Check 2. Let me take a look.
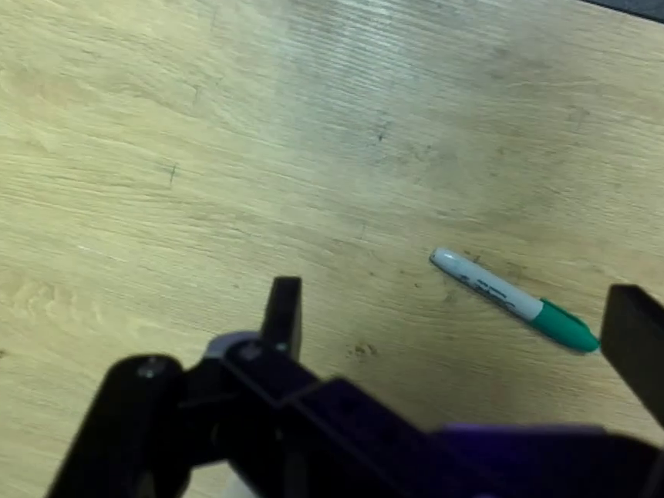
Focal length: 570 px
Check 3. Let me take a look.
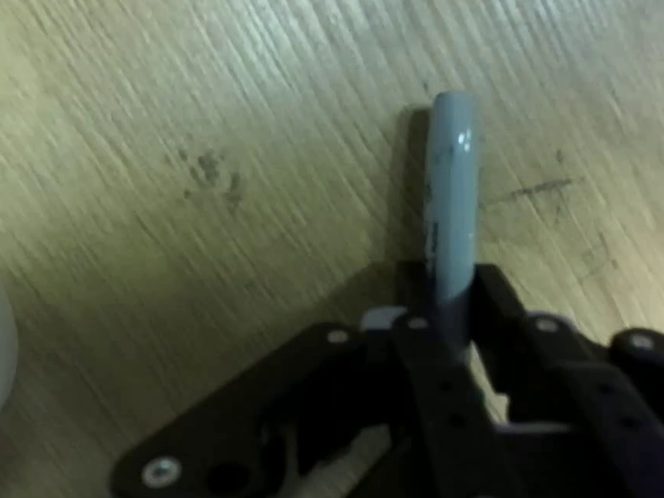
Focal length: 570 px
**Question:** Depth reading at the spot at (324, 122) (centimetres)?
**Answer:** 17.7 cm

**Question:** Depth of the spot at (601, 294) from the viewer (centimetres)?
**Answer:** 20.1 cm

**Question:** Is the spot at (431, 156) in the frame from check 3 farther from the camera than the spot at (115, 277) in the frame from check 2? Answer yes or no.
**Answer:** No

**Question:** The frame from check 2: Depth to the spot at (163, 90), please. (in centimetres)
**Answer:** 43.2 cm

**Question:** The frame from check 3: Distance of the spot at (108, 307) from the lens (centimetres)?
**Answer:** 17.2 cm

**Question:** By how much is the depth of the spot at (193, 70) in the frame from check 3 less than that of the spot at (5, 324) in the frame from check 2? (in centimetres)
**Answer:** 31.2 cm

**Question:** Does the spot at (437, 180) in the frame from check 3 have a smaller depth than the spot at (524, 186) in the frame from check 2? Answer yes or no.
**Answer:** Yes

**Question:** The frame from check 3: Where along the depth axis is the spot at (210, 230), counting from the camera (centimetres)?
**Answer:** 17.5 cm

